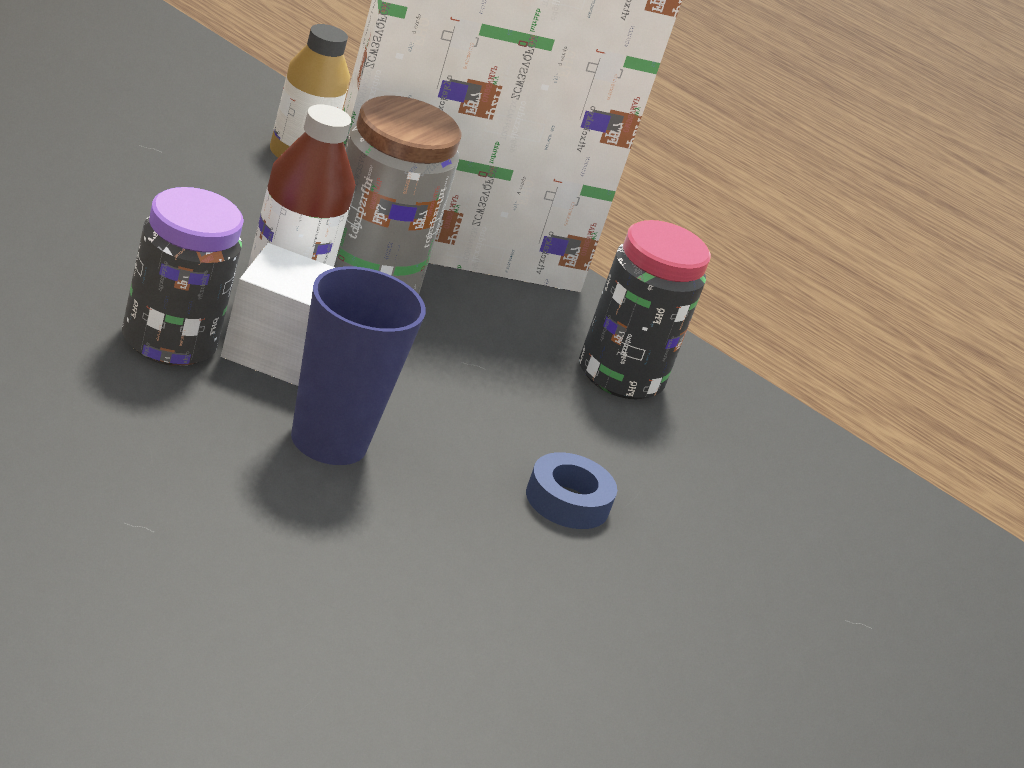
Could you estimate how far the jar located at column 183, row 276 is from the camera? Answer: ~4.4 feet
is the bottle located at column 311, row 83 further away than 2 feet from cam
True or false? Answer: true
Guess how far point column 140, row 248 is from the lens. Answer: ~4.4 feet
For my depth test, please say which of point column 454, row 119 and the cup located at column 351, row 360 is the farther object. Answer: point column 454, row 119
